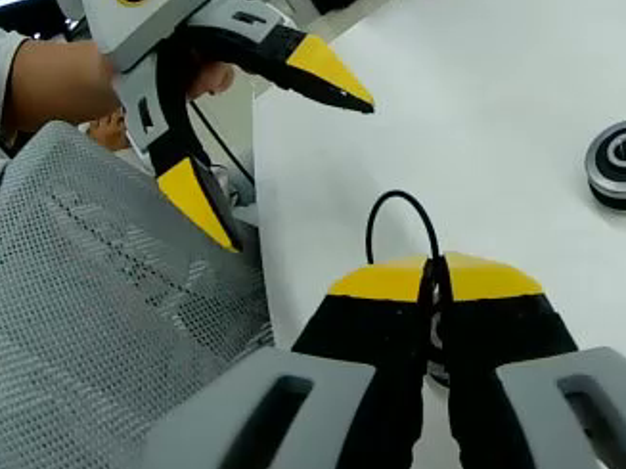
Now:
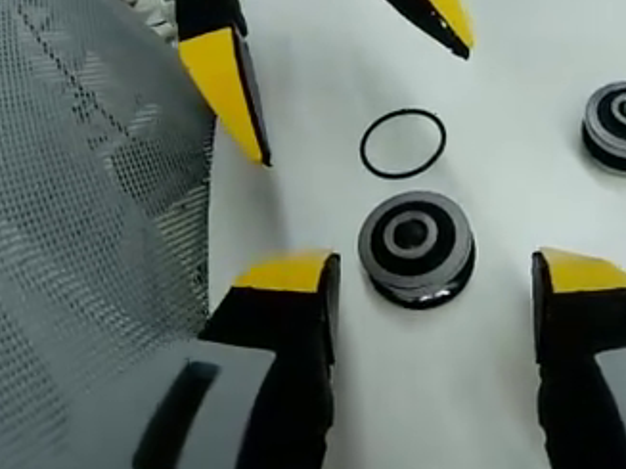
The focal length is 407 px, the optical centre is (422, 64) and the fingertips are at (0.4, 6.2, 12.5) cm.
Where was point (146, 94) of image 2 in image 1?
[193, 251]
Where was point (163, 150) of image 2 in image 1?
[225, 298]
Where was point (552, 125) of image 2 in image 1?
[556, 183]
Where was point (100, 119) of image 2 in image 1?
[154, 280]
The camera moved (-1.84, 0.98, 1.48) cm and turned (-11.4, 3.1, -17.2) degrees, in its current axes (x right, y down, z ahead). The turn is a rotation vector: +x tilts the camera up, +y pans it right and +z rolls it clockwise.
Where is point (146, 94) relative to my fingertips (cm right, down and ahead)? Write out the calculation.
Same point in image 1: (193, 251)
Lens distortion: too large to triangulate
Depth by eye ≈ 21.0 cm
Right of the camera ≈ -17.2 cm
Down from the camera ≈ 1.9 cm
From the fingertips = (right, down, depth) - fingertips = (-17.2, 1.9, 21.0) - (0.4, 6.2, 12.5) = (-17.6, -4.3, 8.5) cm
Between the fingers? no
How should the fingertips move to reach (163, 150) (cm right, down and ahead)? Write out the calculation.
Same point in image 1: (225, 298)
Lens distortion: too large to triangulate
Depth by eye ≈ 20.1 cm
Right of the camera ≈ -15.3 cm
Down from the camera ≈ 5.1 cm
From the fingertips = (right, down, depth) - fingertips = (-15.3, 5.1, 20.1) - (0.4, 6.2, 12.5) = (-15.7, -1.1, 7.6) cm
Between the fingers? no
